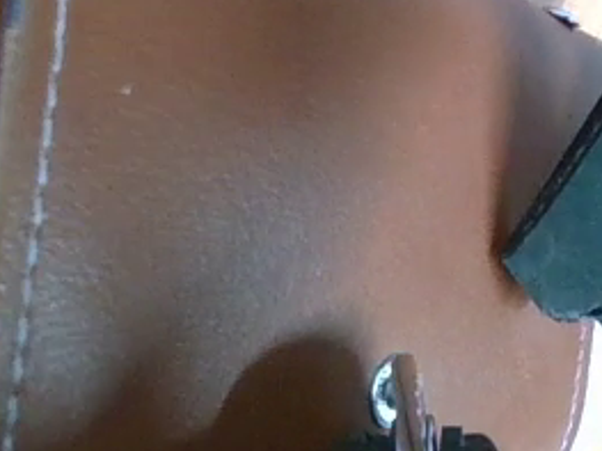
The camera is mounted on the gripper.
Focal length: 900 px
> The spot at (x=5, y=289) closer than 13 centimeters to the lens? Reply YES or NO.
YES.
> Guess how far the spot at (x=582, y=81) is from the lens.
The depth is 13.9 centimeters.
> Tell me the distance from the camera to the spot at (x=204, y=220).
Roughly 8.5 centimeters from the viewpoint.
